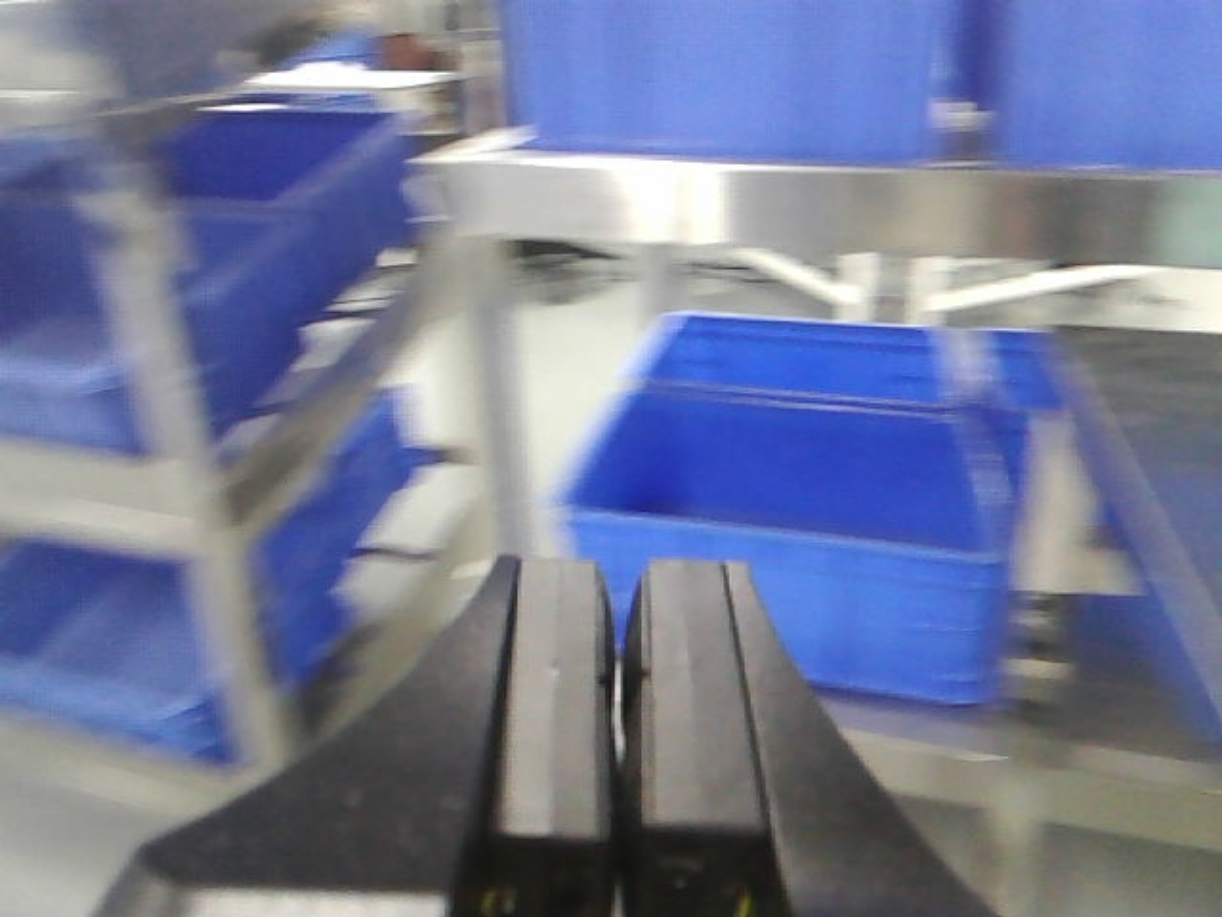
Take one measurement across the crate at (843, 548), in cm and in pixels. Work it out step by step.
True span ≈ 37.3 cm
Opposite edges: (567, 526), (1005, 562)
Apparent span = √((1005 − 567)² + (562 − 526)²) = 439 px
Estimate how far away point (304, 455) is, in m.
1.155
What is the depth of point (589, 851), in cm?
7.4
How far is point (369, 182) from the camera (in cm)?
114.3
